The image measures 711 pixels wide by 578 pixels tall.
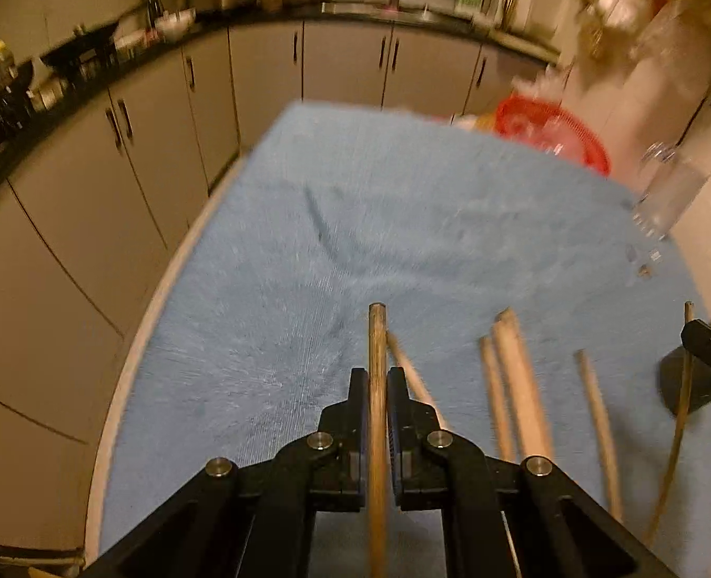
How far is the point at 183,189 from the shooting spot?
1.13m

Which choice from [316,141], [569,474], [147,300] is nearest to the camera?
[569,474]

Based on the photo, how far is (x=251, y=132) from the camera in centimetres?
148.5

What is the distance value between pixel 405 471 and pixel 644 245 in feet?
1.71

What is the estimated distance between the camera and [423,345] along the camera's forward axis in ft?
0.74

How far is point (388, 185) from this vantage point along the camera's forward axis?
332mm

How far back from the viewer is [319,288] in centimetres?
24.8

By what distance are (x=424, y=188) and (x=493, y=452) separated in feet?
0.88

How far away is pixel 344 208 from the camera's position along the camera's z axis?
30.4cm

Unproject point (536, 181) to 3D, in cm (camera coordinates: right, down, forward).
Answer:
(25.0, -15.2, 38.2)

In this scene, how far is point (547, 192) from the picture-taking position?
36.9cm

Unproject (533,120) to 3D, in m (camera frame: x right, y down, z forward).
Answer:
(0.490, -0.477, 0.713)

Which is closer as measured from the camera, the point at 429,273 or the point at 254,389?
the point at 254,389

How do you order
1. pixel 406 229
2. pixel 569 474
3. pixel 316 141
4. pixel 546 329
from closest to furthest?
pixel 569 474, pixel 546 329, pixel 406 229, pixel 316 141

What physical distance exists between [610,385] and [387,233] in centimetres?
25.2

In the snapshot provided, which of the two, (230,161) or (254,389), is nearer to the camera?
(254,389)

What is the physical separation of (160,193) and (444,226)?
1.08m

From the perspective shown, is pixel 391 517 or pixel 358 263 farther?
pixel 358 263

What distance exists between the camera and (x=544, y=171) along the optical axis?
0.40 meters

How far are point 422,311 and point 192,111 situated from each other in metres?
1.27

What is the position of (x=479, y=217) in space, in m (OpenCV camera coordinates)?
(0.130, -0.076, 0.317)

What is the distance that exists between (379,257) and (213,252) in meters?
0.14

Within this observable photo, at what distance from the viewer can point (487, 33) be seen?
0.96m
